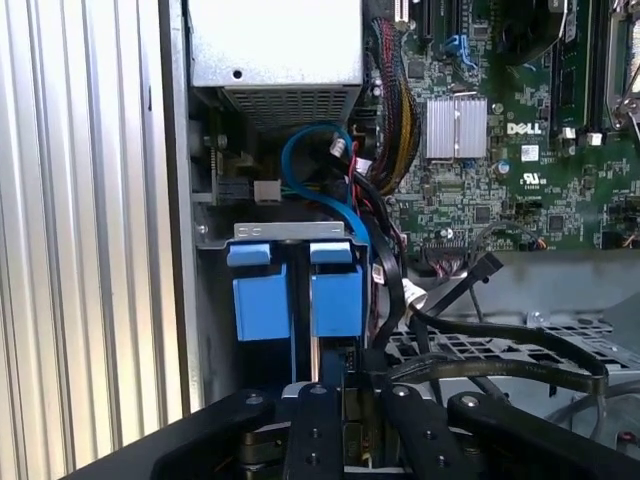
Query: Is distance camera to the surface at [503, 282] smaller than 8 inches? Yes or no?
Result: No
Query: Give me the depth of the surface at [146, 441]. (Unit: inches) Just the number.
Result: 3.5
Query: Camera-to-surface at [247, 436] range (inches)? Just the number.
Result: 3.9
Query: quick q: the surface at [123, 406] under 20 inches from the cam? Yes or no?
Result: Yes
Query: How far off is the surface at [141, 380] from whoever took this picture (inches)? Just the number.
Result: 12.7
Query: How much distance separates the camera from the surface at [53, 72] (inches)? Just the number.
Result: 11.7
